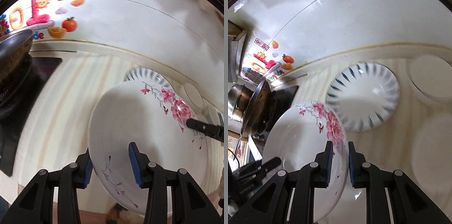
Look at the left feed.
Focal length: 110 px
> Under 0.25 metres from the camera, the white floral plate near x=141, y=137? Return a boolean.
True
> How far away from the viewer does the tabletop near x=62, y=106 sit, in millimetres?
238
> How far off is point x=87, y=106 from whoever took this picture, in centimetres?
25
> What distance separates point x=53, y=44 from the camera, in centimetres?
32
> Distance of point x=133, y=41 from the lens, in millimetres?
307
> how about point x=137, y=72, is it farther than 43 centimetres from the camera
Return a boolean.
False
